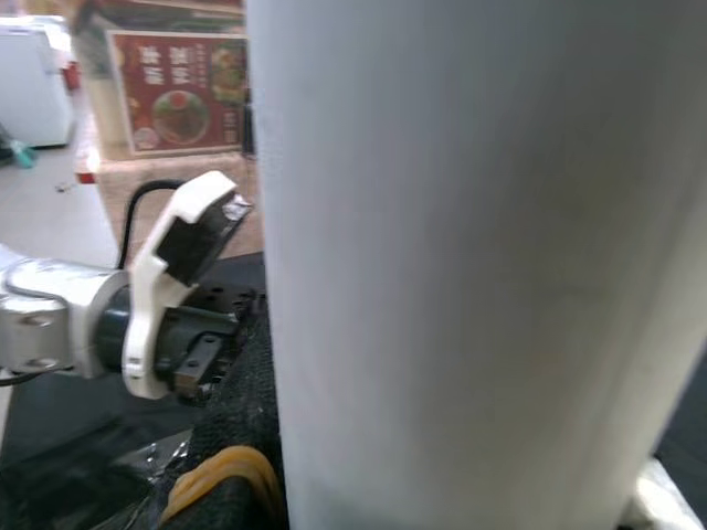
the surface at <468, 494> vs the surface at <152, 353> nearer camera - the surface at <468, 494>
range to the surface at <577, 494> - 6 cm
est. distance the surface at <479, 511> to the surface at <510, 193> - 5 cm
